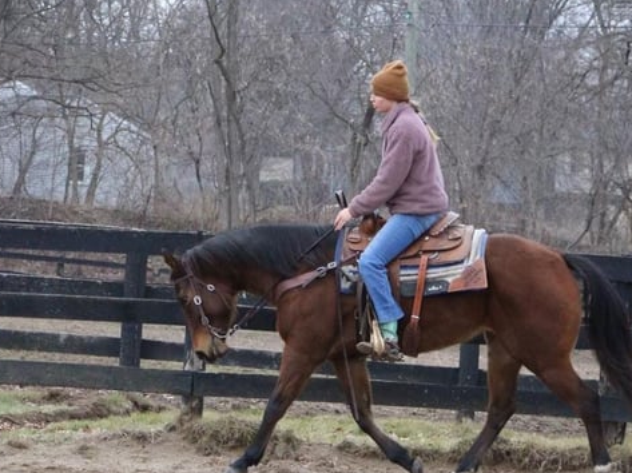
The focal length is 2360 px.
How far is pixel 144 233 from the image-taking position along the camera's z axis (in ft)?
53.6

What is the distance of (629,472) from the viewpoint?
15.1m

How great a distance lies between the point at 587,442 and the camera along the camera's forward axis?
1567 cm

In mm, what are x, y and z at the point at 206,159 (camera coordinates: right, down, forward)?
(-2351, -1648, 50609)

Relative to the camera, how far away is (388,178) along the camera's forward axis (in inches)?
522

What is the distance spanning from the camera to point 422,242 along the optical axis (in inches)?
537

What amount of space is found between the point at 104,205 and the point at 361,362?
36.3 meters

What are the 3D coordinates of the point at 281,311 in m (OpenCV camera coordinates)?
(-0.21, 0.46, 14.22)

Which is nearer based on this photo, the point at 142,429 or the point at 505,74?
the point at 142,429

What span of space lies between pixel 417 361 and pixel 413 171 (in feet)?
35.0

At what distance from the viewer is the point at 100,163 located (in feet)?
166

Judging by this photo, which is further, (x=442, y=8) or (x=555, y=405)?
(x=442, y=8)

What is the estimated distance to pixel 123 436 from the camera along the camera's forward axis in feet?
51.9

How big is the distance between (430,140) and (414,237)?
1.85 ft

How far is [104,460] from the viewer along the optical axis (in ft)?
49.0

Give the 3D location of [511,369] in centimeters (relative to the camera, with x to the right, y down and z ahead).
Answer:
(117, 80, 1411)

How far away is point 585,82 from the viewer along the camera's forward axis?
45601 mm

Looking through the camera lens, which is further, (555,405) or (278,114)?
(278,114)

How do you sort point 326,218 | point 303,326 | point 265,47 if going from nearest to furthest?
1. point 303,326
2. point 326,218
3. point 265,47

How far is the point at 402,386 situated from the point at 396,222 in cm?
269

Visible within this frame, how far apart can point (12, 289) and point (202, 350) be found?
130 inches

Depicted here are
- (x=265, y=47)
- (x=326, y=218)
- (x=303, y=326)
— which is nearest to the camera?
(x=303, y=326)

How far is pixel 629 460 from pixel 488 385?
3.91ft
